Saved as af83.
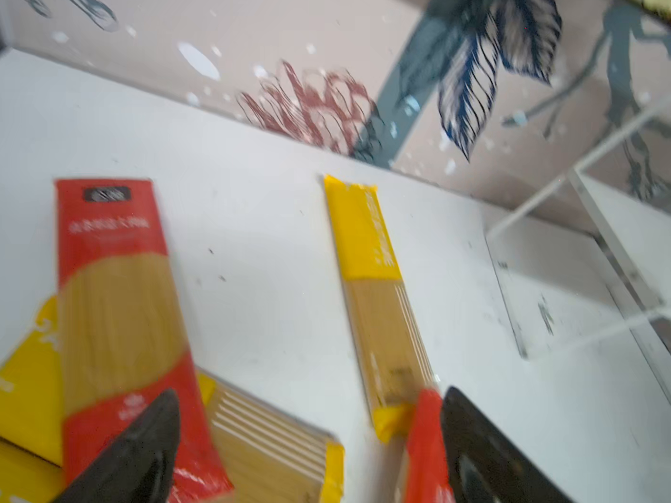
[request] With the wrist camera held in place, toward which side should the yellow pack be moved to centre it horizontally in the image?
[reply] Right.
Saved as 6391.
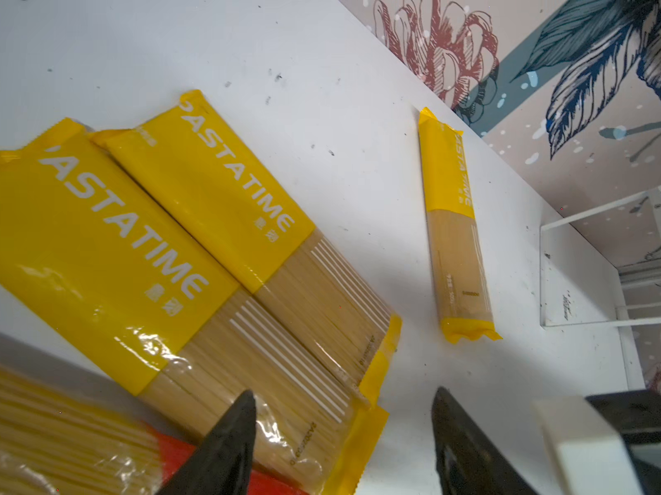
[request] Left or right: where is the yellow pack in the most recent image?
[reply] Left.
